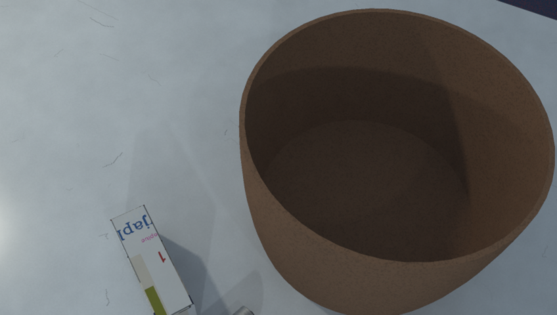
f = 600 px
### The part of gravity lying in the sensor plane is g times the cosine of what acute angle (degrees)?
58°

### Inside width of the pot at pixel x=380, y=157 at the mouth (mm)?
151 millimetres

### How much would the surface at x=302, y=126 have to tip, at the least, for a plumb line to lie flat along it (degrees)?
11°

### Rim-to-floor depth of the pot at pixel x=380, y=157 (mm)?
93 millimetres

